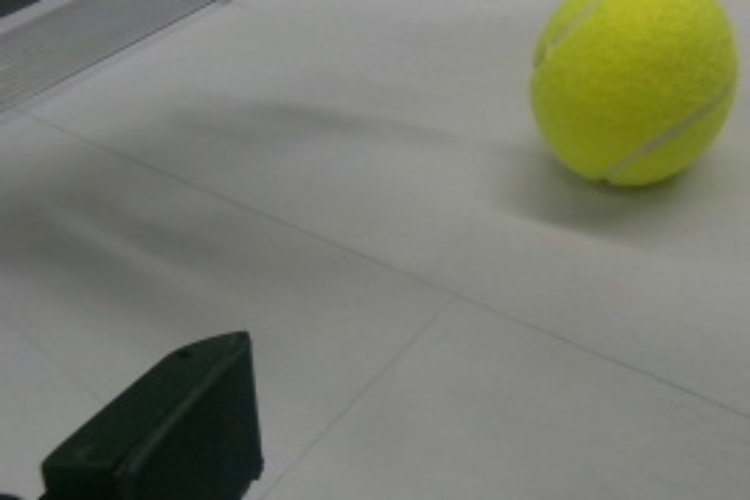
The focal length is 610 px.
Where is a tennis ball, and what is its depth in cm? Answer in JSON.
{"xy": [636, 54], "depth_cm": 17.6}
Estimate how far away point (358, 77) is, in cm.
32.1
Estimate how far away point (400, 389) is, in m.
0.177
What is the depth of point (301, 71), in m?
0.337
